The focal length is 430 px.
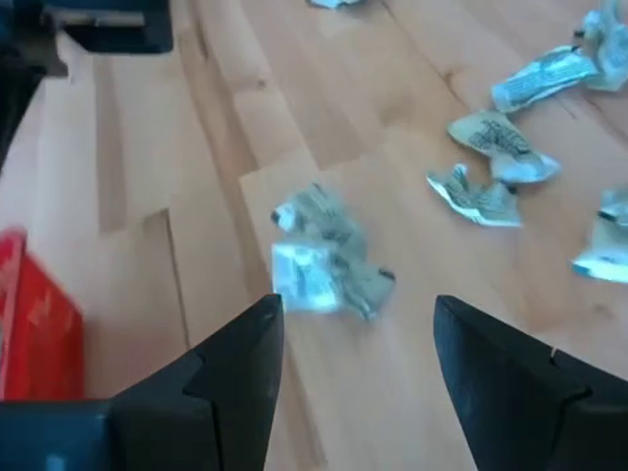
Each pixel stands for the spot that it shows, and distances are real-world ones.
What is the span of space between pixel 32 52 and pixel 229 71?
0.593 ft

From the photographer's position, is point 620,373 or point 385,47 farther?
point 385,47

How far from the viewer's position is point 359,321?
178mm

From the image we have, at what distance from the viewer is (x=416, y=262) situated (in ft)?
0.613

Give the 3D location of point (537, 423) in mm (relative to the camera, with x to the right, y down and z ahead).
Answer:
(34, 29, 63)

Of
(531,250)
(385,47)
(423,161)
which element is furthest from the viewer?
(385,47)

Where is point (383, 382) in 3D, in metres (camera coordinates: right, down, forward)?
(0.027, 0.057, 0.162)

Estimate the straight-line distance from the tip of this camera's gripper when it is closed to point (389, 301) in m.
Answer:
0.074

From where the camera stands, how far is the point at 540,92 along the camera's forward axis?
215mm

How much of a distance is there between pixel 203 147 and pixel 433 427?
0.661ft

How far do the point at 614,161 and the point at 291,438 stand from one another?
18.6cm

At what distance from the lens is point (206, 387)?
6.1cm

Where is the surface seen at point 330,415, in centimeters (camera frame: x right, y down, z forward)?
(0.6, 6.9, 16.1)

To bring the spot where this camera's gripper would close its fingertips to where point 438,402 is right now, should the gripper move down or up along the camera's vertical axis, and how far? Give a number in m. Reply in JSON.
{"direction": "down", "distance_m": 0.041}

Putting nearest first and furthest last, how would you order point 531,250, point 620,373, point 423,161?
1. point 620,373
2. point 531,250
3. point 423,161

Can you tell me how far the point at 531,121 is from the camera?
0.214 metres

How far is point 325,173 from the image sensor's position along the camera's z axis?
0.748 ft

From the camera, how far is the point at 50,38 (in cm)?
14.4

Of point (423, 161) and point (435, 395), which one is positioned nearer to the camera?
point (435, 395)

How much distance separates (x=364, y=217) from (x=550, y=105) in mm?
115

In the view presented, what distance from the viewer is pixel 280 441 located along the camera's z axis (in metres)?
0.160

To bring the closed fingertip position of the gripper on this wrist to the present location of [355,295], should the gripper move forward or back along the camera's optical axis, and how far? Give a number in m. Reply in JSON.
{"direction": "forward", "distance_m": 0.065}

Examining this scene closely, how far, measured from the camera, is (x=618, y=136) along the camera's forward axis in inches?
7.73

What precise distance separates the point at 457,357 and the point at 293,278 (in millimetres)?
105

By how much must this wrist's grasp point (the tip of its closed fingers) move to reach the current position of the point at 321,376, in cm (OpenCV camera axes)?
(-0.9, 3.6, 6.1)

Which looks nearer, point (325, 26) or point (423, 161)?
point (423, 161)

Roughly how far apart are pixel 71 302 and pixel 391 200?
0.532 ft
